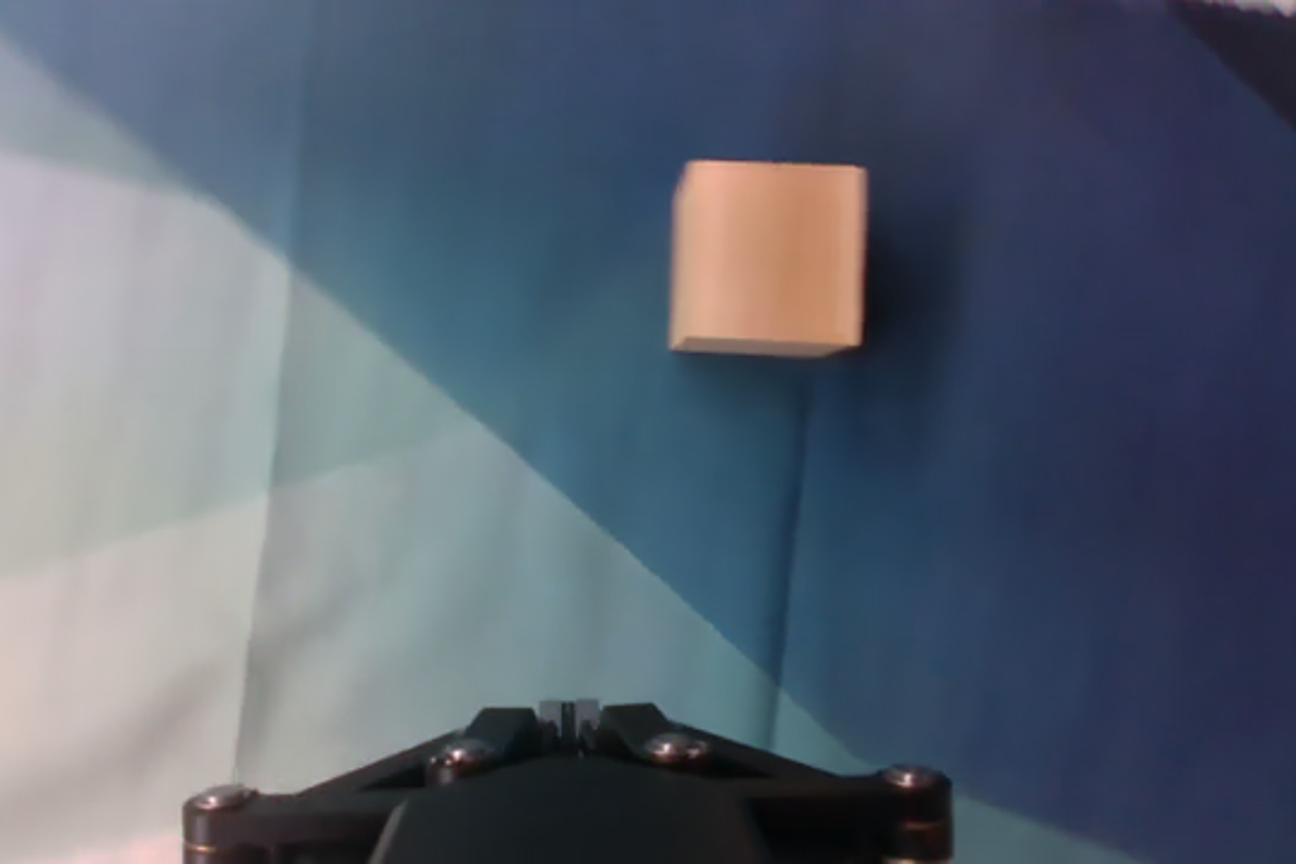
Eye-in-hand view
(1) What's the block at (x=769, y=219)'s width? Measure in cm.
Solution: 6.7
